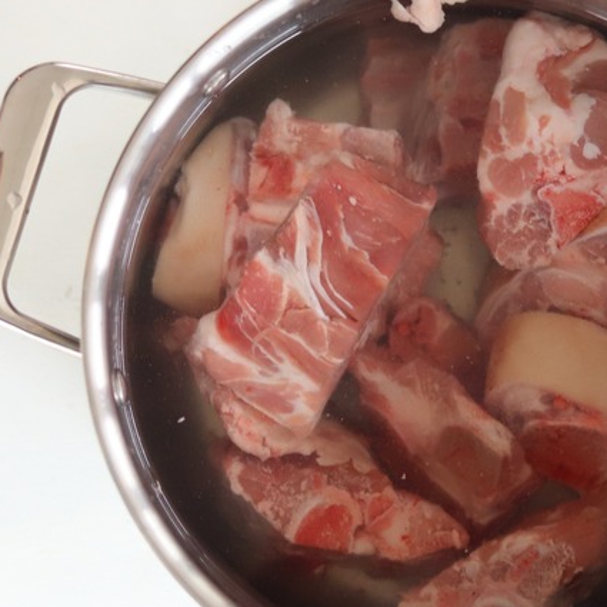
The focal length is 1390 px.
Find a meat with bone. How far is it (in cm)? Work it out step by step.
Pixel: (313, 287)
Opposite edges: (242, 399), (396, 139)
Span in pixels = sqrt((396 - 242)**2 + (399 - 139)**2) = 302 px
Real span ~ 9.7 cm
Depth = focal length * real span / span in pixels = 1390 * 9.7 / 302 = 44.6 cm
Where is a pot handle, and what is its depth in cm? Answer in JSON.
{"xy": [19, 189], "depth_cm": 44.4}
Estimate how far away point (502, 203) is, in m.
0.459
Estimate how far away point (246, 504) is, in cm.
46.4
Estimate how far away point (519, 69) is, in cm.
46.0
